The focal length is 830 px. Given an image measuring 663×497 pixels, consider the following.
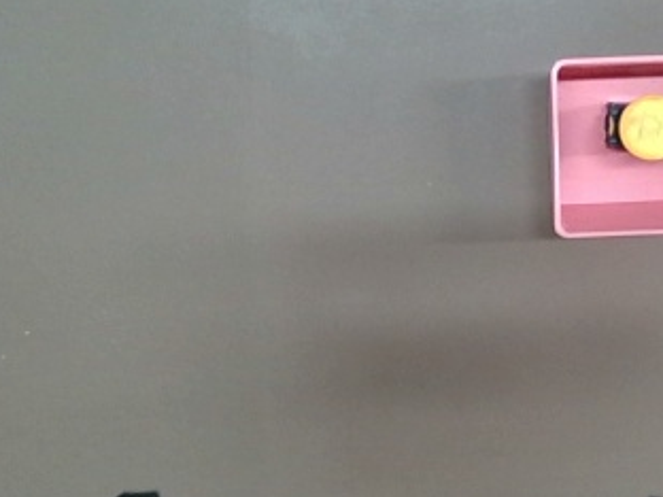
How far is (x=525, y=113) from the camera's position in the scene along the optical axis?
0.54 meters

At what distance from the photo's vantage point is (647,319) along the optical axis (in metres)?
0.56

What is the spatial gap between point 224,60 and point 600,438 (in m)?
0.38

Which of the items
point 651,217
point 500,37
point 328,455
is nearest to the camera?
point 651,217

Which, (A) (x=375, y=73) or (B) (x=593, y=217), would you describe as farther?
(A) (x=375, y=73)

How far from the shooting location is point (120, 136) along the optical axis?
58.4cm

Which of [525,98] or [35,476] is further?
[35,476]

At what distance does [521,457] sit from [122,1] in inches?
16.58

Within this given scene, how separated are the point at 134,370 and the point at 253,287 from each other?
10.6cm

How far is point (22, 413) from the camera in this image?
635mm

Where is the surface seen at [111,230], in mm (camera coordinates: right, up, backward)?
(-149, 13, -598)

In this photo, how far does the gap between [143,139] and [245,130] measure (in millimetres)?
70

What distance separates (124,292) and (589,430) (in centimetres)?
34.6

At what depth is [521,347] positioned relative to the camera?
0.58 m

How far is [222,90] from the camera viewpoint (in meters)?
0.57

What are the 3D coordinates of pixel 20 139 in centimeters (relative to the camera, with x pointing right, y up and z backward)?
(-20.7, 7.5, -59.4)

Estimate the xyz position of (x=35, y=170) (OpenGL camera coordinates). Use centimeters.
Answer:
(-19.9, 5.4, -59.7)

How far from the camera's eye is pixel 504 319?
0.57 m

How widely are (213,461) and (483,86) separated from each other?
1.092 ft

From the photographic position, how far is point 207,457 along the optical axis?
62.4cm

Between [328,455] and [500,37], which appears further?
[328,455]

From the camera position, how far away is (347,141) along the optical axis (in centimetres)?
56.4

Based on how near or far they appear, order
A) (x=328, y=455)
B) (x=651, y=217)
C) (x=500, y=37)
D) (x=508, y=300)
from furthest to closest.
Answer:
1. (x=328, y=455)
2. (x=508, y=300)
3. (x=500, y=37)
4. (x=651, y=217)
